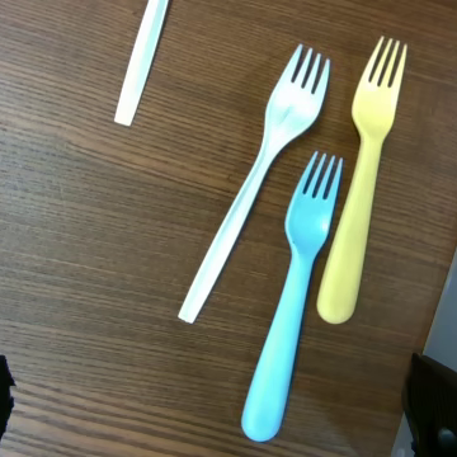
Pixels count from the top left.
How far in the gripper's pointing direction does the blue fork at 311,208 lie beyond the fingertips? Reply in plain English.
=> About 140mm, forward only.
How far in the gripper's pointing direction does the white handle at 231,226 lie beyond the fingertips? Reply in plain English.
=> About 133mm, forward only.
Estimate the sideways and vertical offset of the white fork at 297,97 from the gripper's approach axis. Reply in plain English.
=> In the end effector's frame, pointing the fingers straight at the white fork at 297,97 calls for a shift of 48mm right and 39mm up.
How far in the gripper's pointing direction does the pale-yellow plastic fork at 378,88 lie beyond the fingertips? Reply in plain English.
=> About 174mm, forward only.
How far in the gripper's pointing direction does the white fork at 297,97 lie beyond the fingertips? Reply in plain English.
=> About 158mm, forward only.
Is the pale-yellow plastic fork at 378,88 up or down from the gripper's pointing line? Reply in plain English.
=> Go up.
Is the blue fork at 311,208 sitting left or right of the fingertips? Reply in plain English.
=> From what I can see, right.
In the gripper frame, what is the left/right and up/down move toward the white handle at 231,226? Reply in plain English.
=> It's 13mm right and 26mm down in the gripper's frame.
